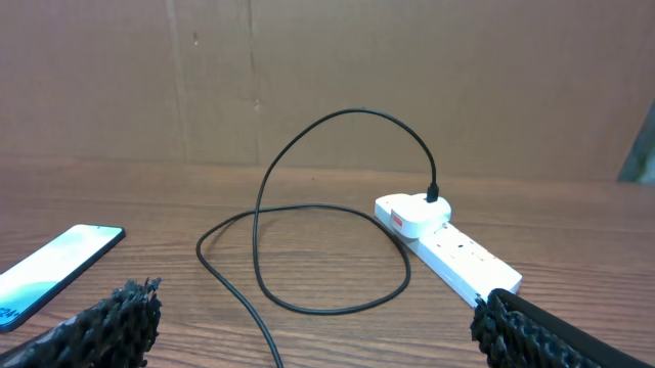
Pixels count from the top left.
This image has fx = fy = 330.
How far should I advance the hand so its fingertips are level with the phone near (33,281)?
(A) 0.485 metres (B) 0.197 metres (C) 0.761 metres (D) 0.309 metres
(B) 0.197 metres
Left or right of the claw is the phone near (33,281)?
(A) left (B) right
(A) left
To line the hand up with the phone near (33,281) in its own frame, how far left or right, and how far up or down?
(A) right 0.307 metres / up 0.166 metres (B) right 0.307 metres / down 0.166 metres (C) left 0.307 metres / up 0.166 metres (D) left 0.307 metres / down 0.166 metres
(D) left 0.307 metres / down 0.166 metres
